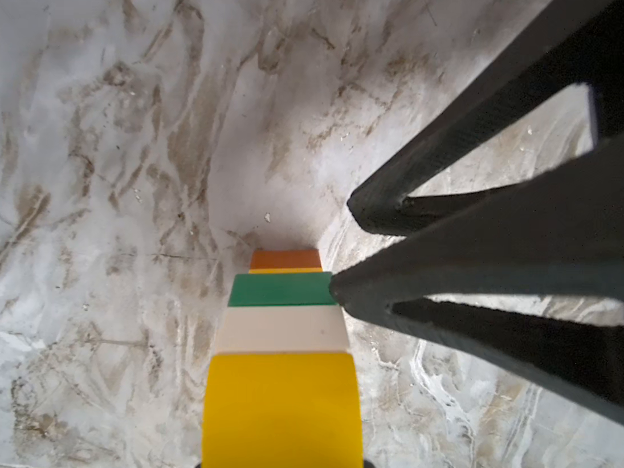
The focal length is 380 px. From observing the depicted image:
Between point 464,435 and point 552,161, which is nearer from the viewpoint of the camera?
point 552,161

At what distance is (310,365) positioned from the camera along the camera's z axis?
0.270ft

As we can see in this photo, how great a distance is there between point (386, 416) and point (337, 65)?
0.578 ft

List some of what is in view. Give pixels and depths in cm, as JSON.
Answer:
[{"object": "half-round yellow brick", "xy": [281, 411], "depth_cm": 7.6}]

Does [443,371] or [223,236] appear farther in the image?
[443,371]

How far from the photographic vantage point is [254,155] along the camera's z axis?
0.549 feet

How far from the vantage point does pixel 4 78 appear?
0.151m

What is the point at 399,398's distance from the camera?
0.216 m

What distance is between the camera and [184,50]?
0.502 feet

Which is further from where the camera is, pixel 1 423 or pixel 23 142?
pixel 1 423

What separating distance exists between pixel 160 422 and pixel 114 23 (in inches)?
7.48

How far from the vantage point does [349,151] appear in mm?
170

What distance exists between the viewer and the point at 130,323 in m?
0.190

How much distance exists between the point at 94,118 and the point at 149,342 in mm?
106

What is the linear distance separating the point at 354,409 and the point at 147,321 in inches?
5.79

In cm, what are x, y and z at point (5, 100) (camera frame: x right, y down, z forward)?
(-12.6, -5.1, 15.4)

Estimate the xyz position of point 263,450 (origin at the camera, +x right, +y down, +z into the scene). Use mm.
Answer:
(-10, 41, 74)

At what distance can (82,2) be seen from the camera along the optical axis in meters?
0.145
